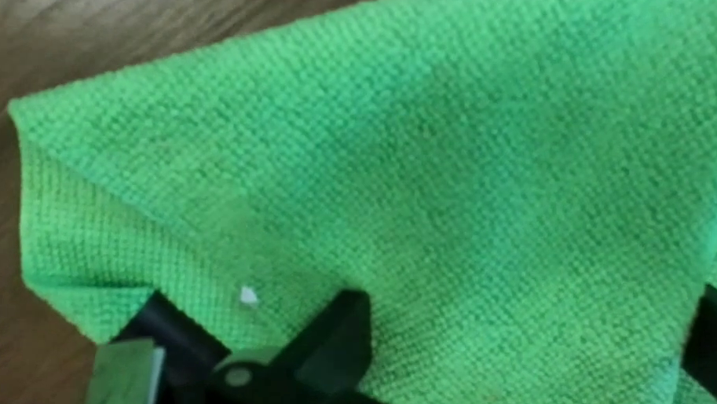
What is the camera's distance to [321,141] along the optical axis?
0.423 feet

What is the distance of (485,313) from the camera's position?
0.458 feet

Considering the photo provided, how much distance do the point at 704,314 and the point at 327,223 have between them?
93 millimetres

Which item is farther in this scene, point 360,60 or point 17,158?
point 17,158

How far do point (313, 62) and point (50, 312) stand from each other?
9.8cm

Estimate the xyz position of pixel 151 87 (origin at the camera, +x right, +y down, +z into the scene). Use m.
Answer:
(-0.043, -0.024, 0.128)

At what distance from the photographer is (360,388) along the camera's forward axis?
0.306ft

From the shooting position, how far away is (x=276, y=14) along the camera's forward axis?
134 millimetres

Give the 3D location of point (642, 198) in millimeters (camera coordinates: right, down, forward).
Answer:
(65, -1, 128)

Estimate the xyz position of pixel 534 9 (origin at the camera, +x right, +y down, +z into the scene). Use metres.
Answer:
(0.036, -0.040, 0.118)

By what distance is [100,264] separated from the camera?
0.144 metres

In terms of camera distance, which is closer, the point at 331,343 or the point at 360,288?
the point at 331,343

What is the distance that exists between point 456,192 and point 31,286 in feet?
0.337

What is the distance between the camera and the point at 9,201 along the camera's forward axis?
149mm

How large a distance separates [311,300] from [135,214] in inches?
1.82

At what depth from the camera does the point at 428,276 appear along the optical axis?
139mm

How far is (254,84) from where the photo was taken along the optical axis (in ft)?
0.411

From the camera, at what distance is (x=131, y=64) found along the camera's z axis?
13.8 cm

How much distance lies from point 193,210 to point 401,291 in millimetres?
52

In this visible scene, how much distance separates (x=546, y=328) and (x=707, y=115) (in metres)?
0.061
